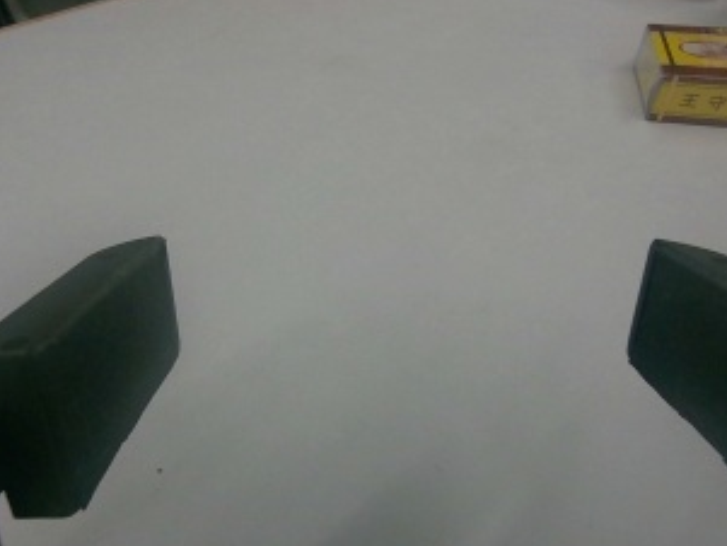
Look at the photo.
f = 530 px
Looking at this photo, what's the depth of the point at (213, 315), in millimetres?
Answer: Roughly 178 mm
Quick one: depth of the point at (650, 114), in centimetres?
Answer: Roughly 25.2 cm
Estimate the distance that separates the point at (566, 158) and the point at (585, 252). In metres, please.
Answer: Roughly 0.061 m
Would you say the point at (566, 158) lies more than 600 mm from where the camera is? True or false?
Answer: False
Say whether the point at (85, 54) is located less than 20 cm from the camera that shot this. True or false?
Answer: False
